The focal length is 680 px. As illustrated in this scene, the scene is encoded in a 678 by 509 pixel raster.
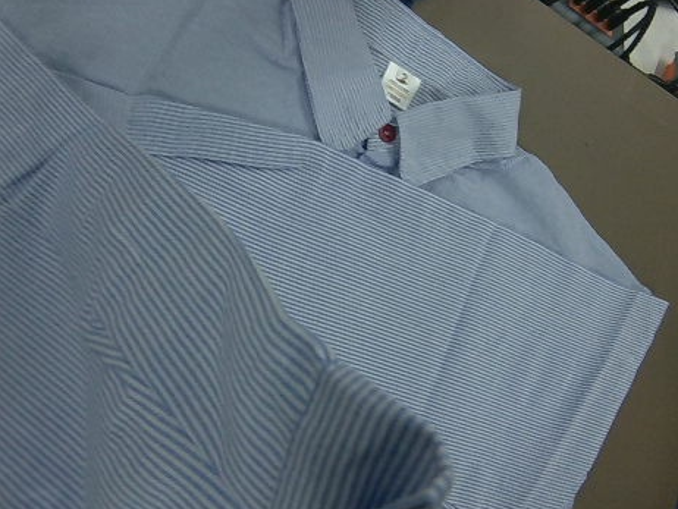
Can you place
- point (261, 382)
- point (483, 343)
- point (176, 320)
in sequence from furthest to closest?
point (483, 343), point (176, 320), point (261, 382)

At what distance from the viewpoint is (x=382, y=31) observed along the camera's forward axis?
436 mm

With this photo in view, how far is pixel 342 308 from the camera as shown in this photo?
1.403ft

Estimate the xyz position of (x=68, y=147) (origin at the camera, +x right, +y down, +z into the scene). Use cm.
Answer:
(-13.0, -5.2, 32.9)

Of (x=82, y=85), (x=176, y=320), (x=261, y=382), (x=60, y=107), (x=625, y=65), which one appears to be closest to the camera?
(x=261, y=382)

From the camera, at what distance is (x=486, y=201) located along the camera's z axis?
0.479 meters

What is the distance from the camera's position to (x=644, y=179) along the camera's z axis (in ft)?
1.804

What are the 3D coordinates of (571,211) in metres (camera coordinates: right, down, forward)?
(0.175, -0.032, 0.511)

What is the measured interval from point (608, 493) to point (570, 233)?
0.679 ft

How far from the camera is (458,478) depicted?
0.463m

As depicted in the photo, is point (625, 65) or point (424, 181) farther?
point (625, 65)

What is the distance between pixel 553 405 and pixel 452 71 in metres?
0.254

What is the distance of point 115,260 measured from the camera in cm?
27.5

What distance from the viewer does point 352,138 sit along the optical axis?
42.6 cm

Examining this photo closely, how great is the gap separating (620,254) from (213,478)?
427mm

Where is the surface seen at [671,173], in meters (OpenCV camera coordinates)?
(0.277, -0.067, 0.562)

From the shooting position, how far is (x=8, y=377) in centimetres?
32.4

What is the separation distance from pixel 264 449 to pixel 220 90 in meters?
0.256

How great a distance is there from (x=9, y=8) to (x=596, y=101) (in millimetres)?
410

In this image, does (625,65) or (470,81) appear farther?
(625,65)

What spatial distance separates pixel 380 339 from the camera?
44.0 centimetres

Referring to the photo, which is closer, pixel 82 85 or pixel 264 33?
pixel 82 85

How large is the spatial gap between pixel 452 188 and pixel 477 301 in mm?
80
